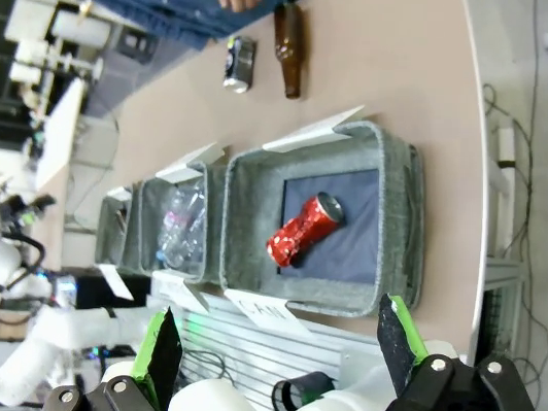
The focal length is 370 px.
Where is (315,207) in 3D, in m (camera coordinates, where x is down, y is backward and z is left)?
(0.003, -0.523, -0.058)

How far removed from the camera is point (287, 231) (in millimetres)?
564

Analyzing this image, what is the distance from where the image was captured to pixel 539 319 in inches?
38.45

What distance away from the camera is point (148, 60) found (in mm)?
3365

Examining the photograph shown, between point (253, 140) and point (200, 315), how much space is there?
55.3 cm

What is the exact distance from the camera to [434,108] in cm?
46.1

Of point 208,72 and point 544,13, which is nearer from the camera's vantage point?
point 208,72

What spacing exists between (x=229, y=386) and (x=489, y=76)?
135.9 cm

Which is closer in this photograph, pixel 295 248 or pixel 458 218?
pixel 458 218

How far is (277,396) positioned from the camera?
2.141ft

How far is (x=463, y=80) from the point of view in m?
0.433

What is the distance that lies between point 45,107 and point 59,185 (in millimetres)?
3159

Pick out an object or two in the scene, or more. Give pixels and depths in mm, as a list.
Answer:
- basket [402,229]: 412 mm

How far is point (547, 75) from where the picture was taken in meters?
1.025

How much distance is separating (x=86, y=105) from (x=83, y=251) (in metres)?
2.514

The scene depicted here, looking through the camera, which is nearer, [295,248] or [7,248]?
[295,248]

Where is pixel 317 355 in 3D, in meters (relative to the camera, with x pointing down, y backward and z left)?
(0.302, -0.715, -0.090)

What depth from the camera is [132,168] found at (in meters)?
1.153
